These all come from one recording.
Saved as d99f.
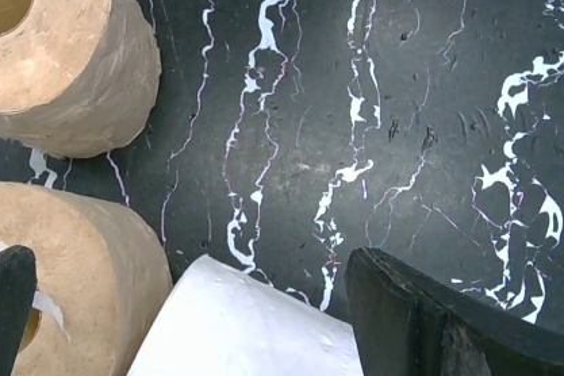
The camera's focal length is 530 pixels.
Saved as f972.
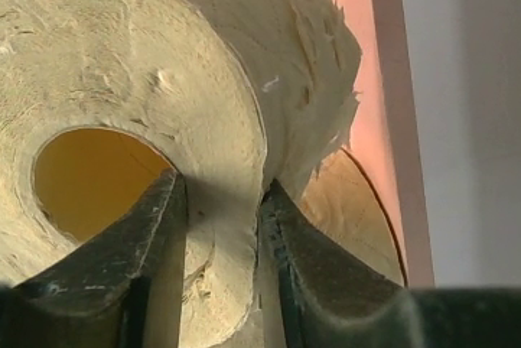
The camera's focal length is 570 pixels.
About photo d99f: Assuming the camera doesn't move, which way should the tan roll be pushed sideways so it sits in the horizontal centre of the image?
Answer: right
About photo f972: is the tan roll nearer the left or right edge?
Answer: left
